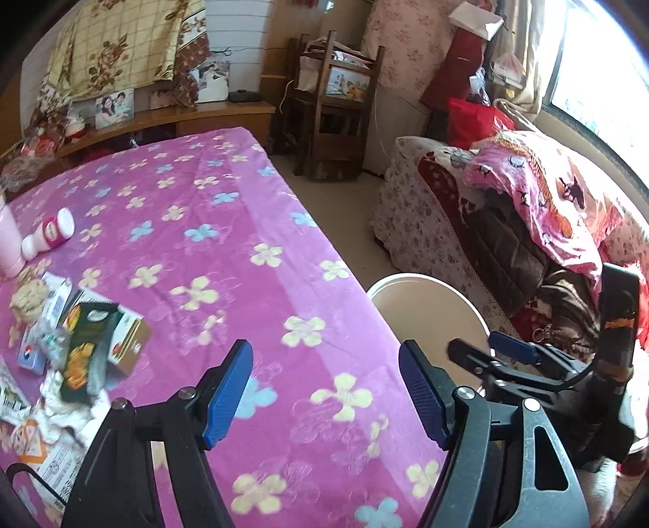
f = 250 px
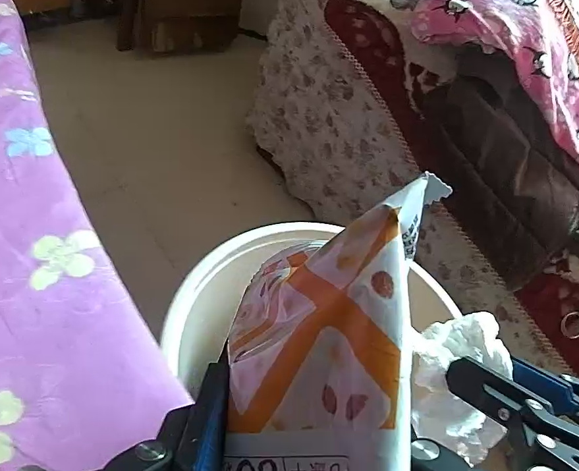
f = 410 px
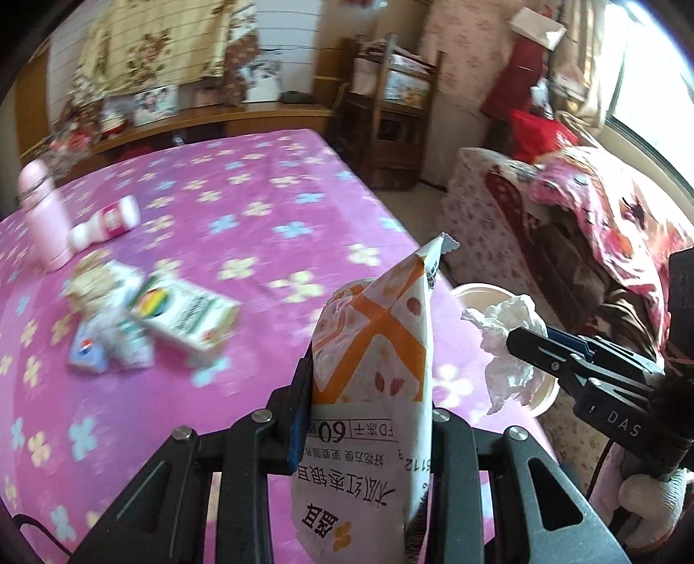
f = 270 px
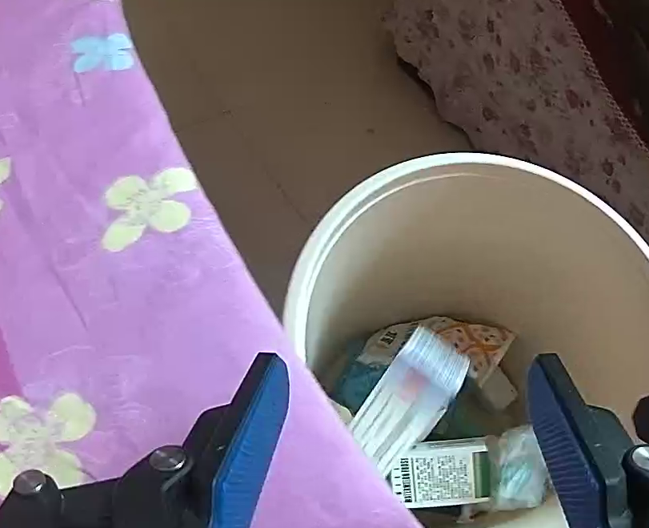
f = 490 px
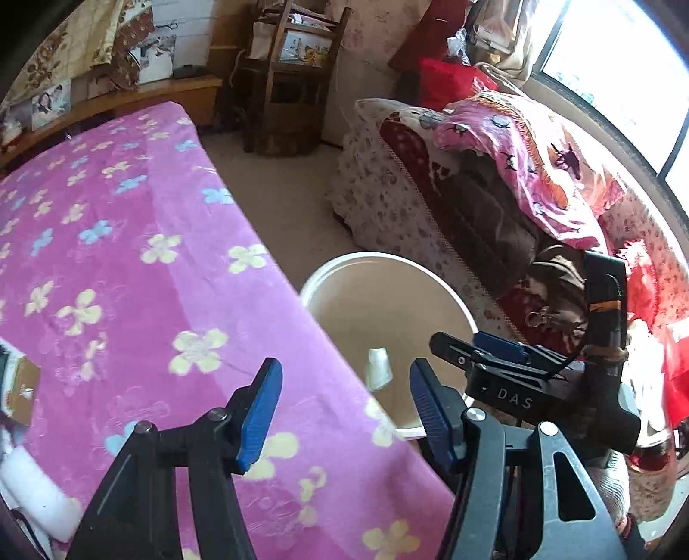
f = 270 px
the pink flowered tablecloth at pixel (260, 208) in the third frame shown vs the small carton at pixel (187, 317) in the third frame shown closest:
The small carton.
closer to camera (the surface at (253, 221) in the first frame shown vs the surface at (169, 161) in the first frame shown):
The surface at (253, 221) in the first frame shown.
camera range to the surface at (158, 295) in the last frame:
7 inches.
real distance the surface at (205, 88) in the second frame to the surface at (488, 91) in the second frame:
35 inches.
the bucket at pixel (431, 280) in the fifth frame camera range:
16 inches.
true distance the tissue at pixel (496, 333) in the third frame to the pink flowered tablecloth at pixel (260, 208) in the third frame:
13 inches.
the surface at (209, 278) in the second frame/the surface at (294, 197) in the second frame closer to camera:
The surface at (209, 278) in the second frame.
